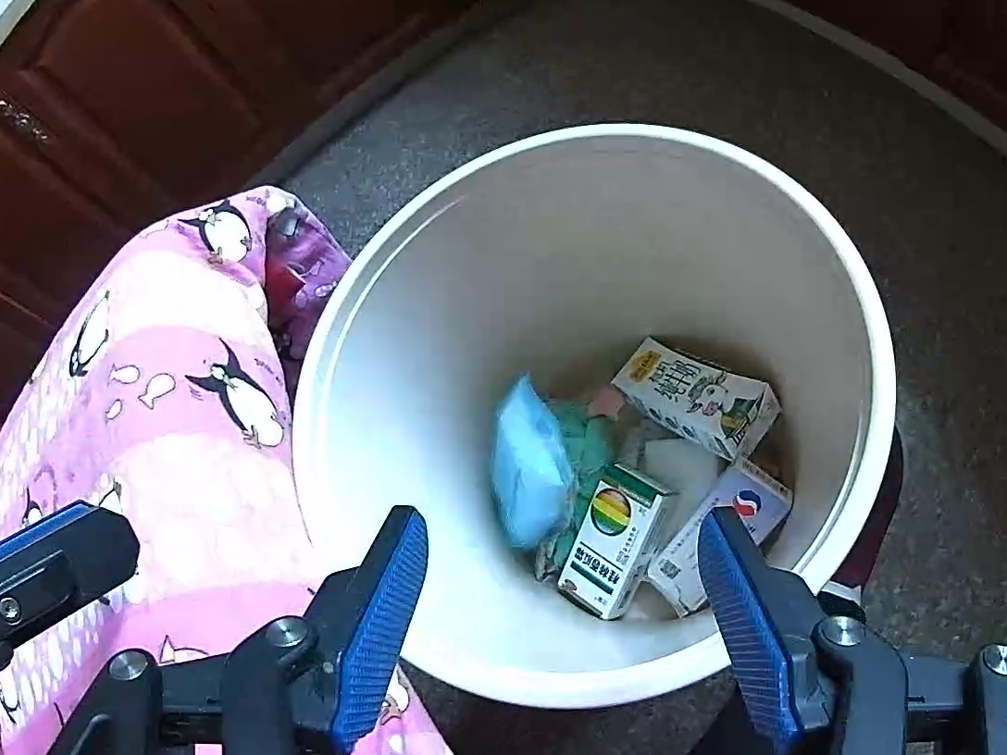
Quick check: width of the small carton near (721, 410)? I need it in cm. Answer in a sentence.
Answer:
The small carton near (721, 410) has a width of 5.3 centimeters.
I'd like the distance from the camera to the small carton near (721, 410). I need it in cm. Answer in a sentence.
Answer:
The z-distance from the camera to the small carton near (721, 410) is 35.6 centimeters.
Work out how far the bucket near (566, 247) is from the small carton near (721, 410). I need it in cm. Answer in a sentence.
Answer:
The actual distance between the bucket near (566, 247) and the small carton near (721, 410) is close to 14.2 centimeters.
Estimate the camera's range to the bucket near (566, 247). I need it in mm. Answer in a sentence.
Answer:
Along the camera's viewing axis, the bucket near (566, 247) is 346 millimeters out.
